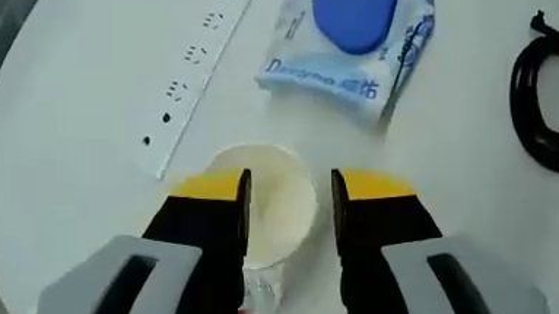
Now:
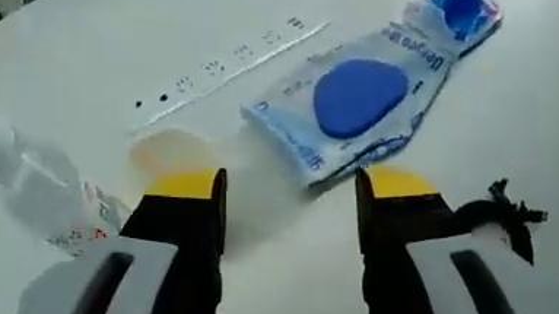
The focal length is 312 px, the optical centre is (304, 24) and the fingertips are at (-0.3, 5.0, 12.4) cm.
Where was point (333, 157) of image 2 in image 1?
[382, 73]
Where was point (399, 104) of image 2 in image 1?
out of view
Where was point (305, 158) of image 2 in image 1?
[356, 91]
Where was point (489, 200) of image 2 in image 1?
[540, 36]
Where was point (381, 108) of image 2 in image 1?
out of view
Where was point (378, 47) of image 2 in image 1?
out of view
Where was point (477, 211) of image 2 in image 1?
[537, 51]
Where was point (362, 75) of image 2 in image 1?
out of view
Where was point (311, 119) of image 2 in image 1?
[331, 48]
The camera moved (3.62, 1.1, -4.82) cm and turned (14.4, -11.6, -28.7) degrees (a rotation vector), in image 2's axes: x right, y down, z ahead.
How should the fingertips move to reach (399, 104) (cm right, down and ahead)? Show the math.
In image 1: out of view, so can't triangulate
Depth ≈ 29.2 cm
Right of the camera ≈ 9.4 cm
Down from the camera ≈ 8.0 cm
From the fingertips = (right, down, depth) - fingertips = (9.4, 8.0, 29.2) - (-0.3, 5.0, 12.4) = (9.7, 3.0, 16.8) cm
If I closed now, would that point be between the fingertips? no
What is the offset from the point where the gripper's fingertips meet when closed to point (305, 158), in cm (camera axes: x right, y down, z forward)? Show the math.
In image 1: (356, 91)
Lens distortion: too large to triangulate
Depth ≈ 25.0 cm
Right of the camera ≈ 0.1 cm
Down from the camera ≈ 11.5 cm
From the fingertips = (right, down, depth) - fingertips = (0.1, 11.5, 25.0) - (-0.3, 5.0, 12.4) = (0.4, 6.5, 12.6) cm
If I closed now, would that point be between the fingertips? no
